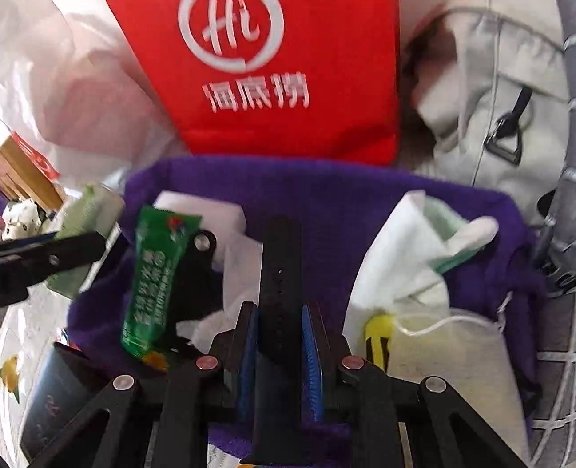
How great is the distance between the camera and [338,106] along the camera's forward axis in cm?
19.0

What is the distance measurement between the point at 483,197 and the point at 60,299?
17.48 inches

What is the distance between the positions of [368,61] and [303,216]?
0.133m

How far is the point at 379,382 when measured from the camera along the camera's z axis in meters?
0.068

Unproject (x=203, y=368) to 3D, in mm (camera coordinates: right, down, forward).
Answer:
(-26, 41, 73)

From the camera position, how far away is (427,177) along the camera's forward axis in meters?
0.188

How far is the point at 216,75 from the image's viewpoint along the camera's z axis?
19.4 centimetres

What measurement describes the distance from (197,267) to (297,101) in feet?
0.483

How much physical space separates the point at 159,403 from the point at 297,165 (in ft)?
0.645

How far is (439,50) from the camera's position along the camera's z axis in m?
0.163

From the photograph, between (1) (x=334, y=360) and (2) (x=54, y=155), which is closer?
(1) (x=334, y=360)

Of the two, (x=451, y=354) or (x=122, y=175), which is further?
(x=122, y=175)

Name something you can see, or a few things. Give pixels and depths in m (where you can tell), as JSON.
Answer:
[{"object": "green tube", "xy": [154, 280], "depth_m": 0.184}, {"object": "dark booklet", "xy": [52, 400]}, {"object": "white pouch", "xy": [452, 360], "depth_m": 0.092}, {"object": "grey bag", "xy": [487, 116], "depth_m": 0.153}, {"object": "black watch strap", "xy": [278, 303], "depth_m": 0.126}]

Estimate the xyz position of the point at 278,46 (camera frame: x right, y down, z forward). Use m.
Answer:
(-0.006, -0.133, 0.160)

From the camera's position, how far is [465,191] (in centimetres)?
17.6

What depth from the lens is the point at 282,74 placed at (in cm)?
17.9

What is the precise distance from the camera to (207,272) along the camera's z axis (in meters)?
0.187

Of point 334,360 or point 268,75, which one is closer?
point 334,360
